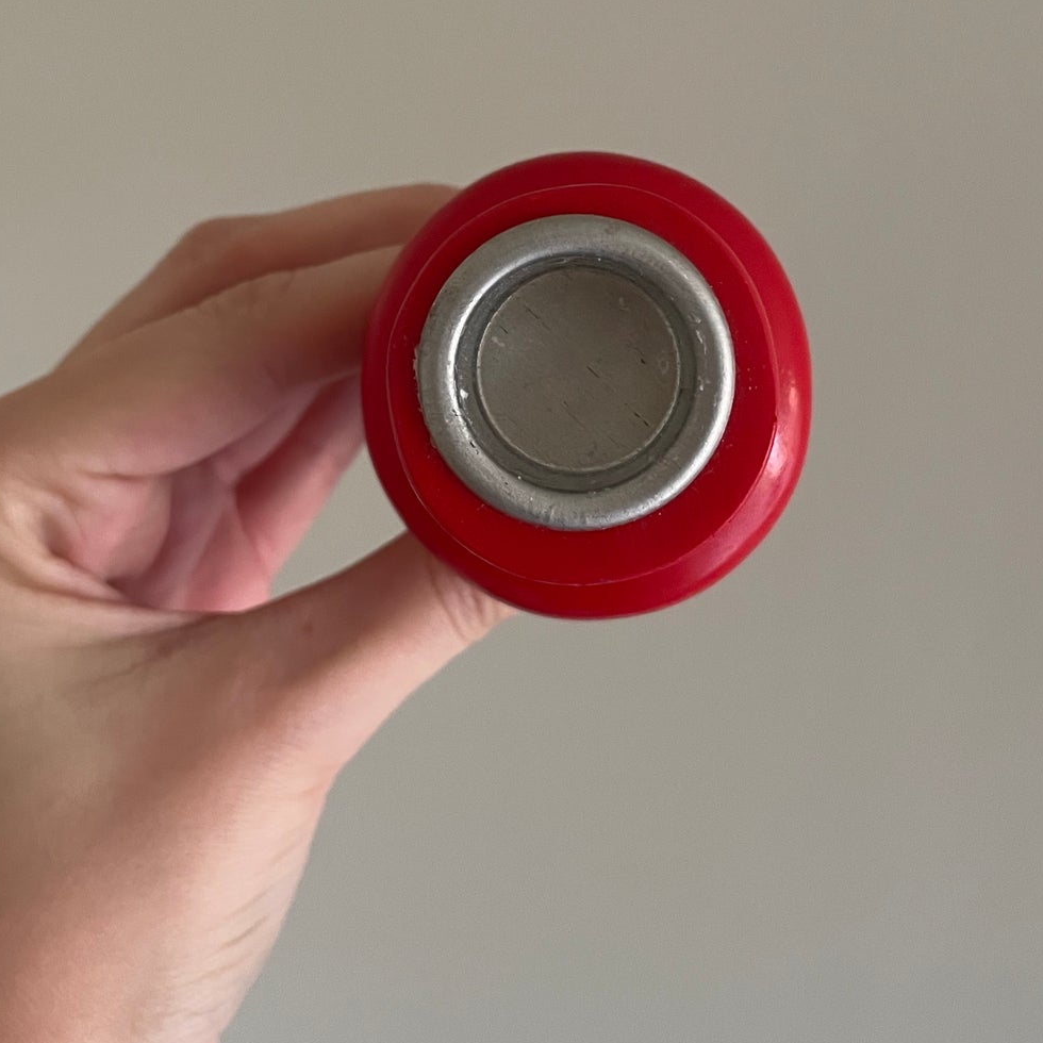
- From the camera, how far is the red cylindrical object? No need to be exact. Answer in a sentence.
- In camera coordinates, the red cylindrical object has a depth of 0.18 meters.
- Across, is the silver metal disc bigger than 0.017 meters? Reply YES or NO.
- YES.
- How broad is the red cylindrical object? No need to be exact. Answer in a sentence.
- The red cylindrical object measures 0.05 meters across.
